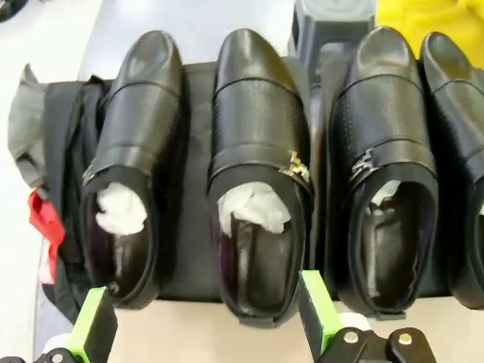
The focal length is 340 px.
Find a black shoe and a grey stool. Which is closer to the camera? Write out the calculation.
Black shoe: pixel (259, 122), depth ≈ 24.7 cm
Grey stool: pixel (332, 7), depth ≈ 101.5 cm
Depths: 24.7 < 101.5
Closer: black shoe
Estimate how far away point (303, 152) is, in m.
0.26
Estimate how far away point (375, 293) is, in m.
0.25
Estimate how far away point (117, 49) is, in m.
1.72
